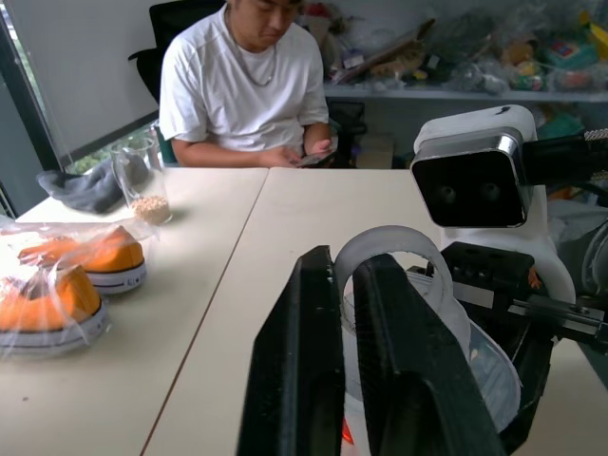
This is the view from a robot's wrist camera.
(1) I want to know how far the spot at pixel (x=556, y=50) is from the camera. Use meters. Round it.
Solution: Close to 1.39 m.
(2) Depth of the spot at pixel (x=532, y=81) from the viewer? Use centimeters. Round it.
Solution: 139 cm from the camera.
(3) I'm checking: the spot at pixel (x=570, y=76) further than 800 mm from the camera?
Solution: yes
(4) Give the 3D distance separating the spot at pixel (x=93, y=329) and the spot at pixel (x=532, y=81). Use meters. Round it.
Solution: Just about 1.61 m.
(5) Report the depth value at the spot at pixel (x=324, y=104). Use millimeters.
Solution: Somewhere near 1136 mm.
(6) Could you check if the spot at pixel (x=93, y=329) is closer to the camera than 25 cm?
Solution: no
